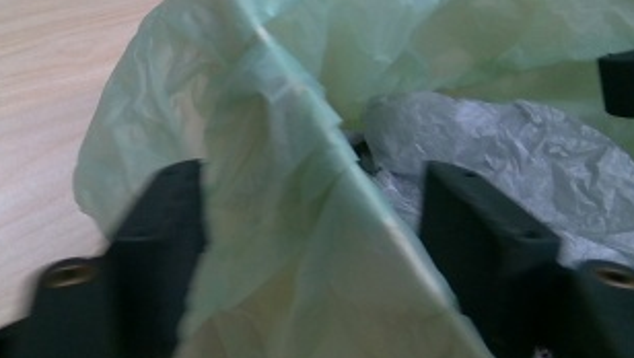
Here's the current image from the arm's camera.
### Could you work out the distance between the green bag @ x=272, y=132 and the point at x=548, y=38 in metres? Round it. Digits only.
0.16

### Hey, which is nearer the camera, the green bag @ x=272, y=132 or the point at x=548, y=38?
green bag @ x=272, y=132

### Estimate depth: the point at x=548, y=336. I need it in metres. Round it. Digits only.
0.07

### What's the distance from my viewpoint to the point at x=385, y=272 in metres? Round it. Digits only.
0.07

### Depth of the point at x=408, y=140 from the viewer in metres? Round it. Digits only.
0.16

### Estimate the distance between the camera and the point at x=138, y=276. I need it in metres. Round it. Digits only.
0.07

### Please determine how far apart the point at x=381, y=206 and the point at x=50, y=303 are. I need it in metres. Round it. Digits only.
0.05

